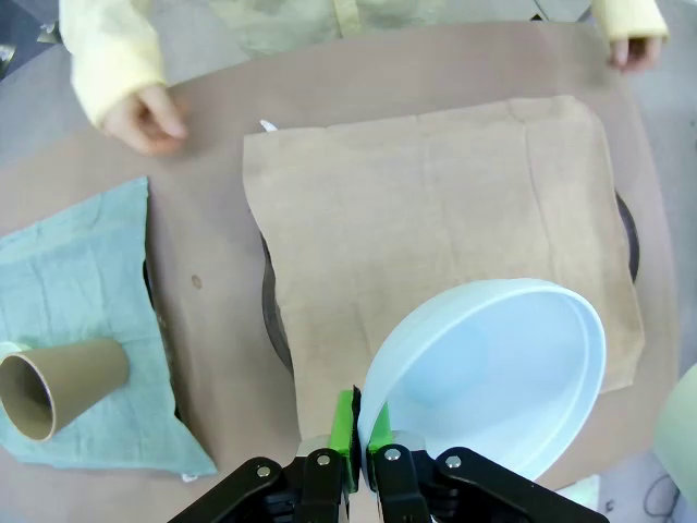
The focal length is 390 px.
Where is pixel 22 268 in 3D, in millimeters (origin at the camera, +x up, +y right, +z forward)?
(1, -385, 362)

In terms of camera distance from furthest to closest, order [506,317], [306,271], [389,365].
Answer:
[306,271], [506,317], [389,365]

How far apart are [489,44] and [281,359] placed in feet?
1.458

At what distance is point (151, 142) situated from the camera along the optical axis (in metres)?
0.335

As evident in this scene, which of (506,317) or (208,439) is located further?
(208,439)

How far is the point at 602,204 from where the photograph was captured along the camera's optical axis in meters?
0.359

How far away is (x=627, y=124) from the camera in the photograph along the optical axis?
1.297 ft

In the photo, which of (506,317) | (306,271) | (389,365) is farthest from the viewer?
(306,271)

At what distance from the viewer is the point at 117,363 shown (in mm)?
357

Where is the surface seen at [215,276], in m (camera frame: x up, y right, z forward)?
(-0.007, -0.134, 0.398)

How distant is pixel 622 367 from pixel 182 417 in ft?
1.629

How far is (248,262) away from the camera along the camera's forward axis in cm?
39.8

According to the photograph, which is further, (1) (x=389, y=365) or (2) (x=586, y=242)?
(2) (x=586, y=242)

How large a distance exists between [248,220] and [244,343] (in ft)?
0.423

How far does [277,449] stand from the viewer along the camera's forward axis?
1.357 ft

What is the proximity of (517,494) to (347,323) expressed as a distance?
0.906 ft

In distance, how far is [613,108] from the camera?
1.295ft

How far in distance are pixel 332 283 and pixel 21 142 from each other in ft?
5.090

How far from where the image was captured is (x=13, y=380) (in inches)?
9.99

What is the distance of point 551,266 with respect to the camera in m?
0.361

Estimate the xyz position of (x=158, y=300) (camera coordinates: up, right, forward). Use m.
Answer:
(-0.033, -0.200, 0.394)

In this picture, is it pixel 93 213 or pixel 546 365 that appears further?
pixel 93 213

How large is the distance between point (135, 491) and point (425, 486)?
0.476 metres
